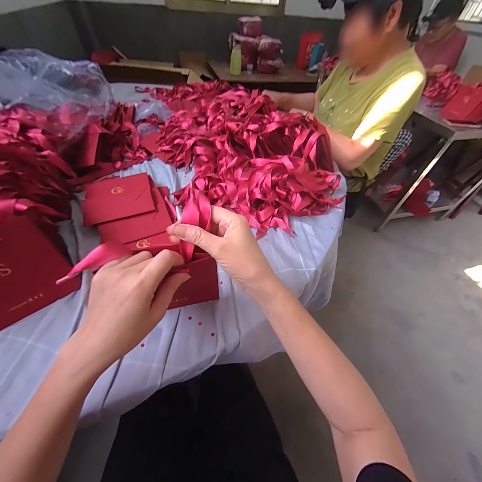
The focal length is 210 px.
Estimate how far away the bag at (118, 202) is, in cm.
47.2
